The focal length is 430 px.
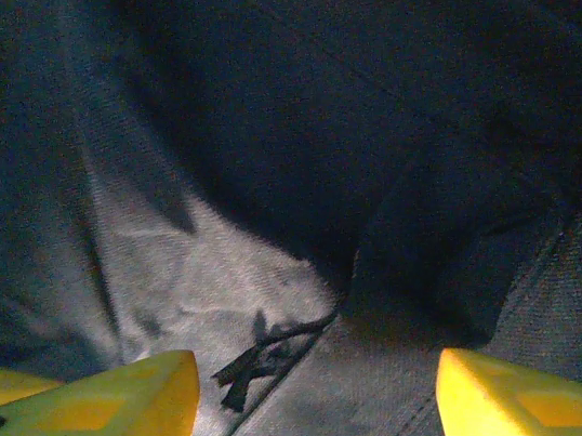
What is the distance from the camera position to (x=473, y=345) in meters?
0.110

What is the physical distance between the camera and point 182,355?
87mm

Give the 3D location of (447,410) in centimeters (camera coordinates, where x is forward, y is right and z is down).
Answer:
(8.6, 3.2, 4.0)

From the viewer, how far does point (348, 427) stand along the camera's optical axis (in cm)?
12.9

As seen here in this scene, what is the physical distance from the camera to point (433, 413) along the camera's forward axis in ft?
0.391

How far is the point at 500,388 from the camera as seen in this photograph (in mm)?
69

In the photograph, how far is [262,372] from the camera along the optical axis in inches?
5.39

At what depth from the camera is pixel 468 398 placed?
2.93 inches

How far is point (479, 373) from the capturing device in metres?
0.074

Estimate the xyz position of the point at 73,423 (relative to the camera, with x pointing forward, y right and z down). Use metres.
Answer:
(0.073, -0.037, 0.035)

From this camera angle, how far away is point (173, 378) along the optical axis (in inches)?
3.13

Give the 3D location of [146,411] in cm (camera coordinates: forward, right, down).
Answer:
(6.8, -2.3, 3.1)
